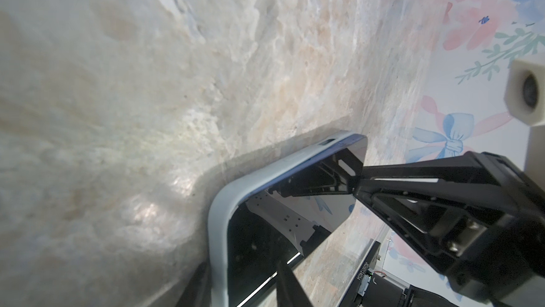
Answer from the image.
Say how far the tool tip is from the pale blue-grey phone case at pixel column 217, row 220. That's about 29 millimeters.
